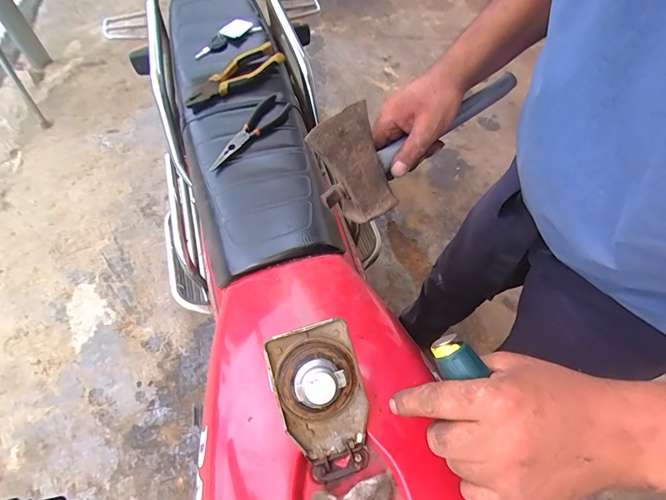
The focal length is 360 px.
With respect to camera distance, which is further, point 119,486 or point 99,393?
point 99,393

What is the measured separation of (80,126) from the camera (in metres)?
1.820

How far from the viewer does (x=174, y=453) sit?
1.076m

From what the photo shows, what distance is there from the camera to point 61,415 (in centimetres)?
112.3

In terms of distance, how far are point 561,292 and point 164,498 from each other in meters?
1.147

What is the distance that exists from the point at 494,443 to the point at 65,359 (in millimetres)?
1451

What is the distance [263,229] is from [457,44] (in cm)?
33.4

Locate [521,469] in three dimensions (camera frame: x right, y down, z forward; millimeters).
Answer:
(112, 130, 211)

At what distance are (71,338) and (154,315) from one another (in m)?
0.283

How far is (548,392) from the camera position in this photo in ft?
0.735

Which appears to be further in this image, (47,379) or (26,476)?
(47,379)

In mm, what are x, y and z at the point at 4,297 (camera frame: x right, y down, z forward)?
(-1230, 178, 1334)

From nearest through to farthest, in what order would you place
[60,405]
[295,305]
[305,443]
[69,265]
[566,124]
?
[566,124] → [305,443] → [295,305] → [60,405] → [69,265]

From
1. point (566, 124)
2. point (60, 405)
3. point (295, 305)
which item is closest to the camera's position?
point (566, 124)

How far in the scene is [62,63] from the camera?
2.096 meters

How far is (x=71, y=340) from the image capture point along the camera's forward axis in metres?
1.240

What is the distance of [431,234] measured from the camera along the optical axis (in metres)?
1.529

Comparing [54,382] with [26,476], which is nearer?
[26,476]

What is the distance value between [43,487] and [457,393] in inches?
54.07

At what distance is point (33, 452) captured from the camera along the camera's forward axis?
3.500 ft

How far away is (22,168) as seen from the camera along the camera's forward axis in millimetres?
1652

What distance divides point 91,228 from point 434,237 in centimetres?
145.9

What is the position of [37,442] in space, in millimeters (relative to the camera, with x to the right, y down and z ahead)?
(-899, 585, 1081)
